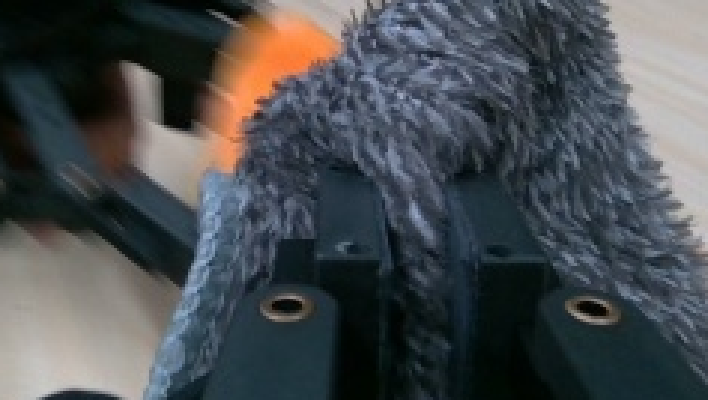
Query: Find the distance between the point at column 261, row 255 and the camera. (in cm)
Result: 9cm.
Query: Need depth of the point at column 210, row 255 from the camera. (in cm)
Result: 9cm.
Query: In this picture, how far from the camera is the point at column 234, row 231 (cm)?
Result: 9cm.
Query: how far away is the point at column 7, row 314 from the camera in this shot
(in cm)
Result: 29cm.
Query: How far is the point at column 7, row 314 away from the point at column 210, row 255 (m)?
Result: 0.24m.
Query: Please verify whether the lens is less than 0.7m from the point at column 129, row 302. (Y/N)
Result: Y.
